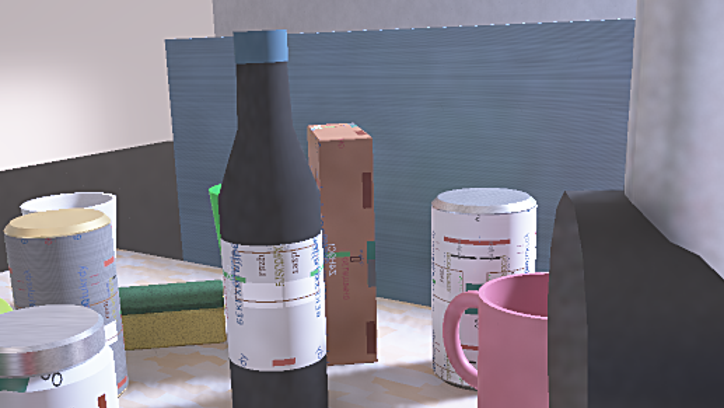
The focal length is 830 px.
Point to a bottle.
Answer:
(272, 251)

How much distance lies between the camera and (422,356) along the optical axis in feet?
1.960

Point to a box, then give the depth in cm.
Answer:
(346,240), 56.6 cm

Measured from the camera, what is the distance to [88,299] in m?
0.503

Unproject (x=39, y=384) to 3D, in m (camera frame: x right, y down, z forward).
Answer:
(-0.146, 0.082, 0.365)

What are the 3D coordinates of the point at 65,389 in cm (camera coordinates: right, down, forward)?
(-13.6, 8.5, 36.9)

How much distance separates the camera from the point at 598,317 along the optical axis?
227mm

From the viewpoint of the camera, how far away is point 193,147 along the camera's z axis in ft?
3.367

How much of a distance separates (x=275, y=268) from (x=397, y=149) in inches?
16.44

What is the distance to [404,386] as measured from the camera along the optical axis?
54.8cm

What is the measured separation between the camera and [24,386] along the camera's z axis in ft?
1.192

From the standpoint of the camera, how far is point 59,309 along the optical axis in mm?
413

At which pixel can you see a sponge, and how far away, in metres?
[172, 314], 0.618 metres

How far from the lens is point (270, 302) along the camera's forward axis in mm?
468
